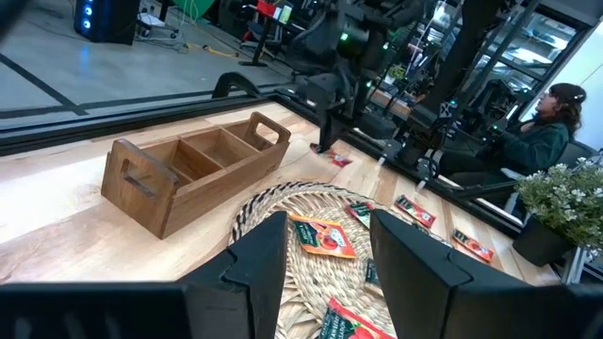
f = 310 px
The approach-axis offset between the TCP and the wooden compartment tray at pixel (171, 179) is 14 centimeters.
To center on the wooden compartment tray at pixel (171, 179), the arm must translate left.
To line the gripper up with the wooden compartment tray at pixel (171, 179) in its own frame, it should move 12 centimeters to the left and 4 centimeters down.
